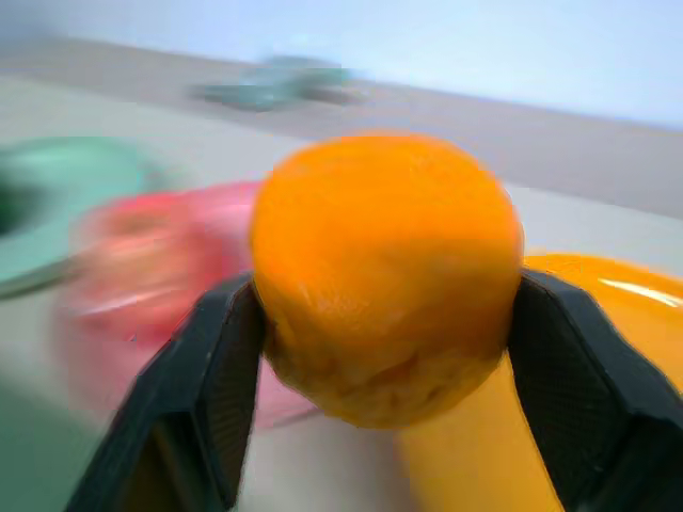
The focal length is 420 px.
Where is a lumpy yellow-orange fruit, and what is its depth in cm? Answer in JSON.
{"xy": [387, 240], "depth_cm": 7.4}
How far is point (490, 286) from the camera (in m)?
0.076
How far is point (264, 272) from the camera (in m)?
0.078
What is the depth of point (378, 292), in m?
0.072
